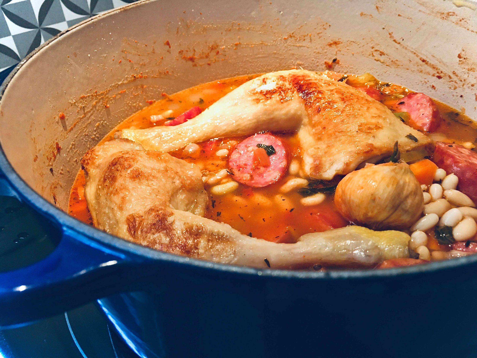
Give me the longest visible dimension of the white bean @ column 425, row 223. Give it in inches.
0.7

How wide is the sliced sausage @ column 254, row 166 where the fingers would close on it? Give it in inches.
1.6

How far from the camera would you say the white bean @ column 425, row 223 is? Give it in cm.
33.8

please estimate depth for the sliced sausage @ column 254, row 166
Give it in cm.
38.3

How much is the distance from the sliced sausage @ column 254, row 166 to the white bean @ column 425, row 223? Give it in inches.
4.6

